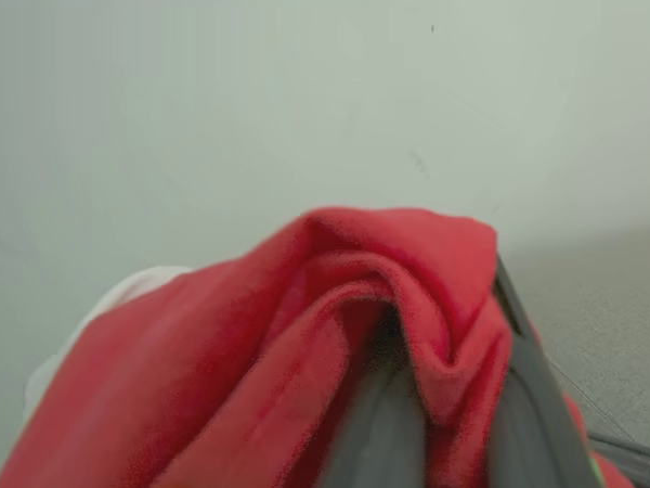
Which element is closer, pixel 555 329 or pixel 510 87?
pixel 555 329

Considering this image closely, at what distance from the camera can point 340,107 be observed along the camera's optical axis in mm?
590

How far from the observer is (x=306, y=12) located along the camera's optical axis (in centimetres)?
52.4

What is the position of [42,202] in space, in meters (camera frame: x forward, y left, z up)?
(0.521, 0.245, 0.038)

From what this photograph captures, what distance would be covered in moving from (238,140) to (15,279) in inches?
9.32

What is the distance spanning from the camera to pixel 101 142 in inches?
20.23

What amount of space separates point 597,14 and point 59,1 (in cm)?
64.2

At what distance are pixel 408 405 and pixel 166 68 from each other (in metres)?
0.49

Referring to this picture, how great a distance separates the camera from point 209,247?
611 mm

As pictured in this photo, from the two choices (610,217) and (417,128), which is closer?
(417,128)

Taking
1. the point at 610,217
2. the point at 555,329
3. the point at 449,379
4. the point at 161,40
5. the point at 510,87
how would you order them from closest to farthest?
1. the point at 449,379
2. the point at 161,40
3. the point at 555,329
4. the point at 510,87
5. the point at 610,217

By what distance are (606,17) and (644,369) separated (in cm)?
49.7

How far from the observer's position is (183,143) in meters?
0.54

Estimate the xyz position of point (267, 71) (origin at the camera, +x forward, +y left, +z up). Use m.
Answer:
(0.539, 0.057, 0.173)

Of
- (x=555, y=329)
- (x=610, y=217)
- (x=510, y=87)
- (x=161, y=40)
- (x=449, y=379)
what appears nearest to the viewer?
(x=449, y=379)

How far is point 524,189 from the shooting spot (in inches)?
30.87

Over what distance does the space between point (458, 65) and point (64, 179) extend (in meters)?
0.43

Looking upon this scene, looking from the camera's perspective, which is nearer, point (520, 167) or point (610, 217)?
point (520, 167)

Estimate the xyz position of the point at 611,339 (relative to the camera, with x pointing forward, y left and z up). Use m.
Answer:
(0.544, -0.315, -0.109)

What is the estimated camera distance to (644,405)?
0.47 meters

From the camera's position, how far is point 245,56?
1.721 feet

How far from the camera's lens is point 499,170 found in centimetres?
74.3

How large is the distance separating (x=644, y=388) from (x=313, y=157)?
1.407 ft
